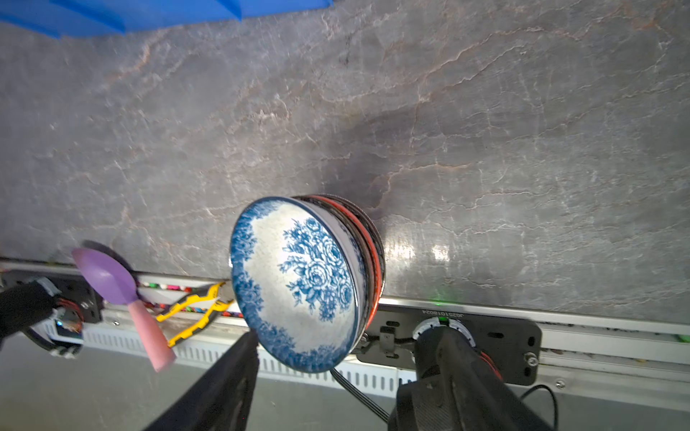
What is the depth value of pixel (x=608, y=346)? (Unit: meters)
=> 0.249m.
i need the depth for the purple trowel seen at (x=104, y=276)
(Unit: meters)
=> 0.351m.
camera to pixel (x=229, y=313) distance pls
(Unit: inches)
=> 13.3in.
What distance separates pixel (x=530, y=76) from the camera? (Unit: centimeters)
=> 22.1cm.
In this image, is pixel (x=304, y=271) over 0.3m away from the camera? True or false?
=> False.
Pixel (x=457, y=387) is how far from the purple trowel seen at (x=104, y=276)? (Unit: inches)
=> 18.8in.
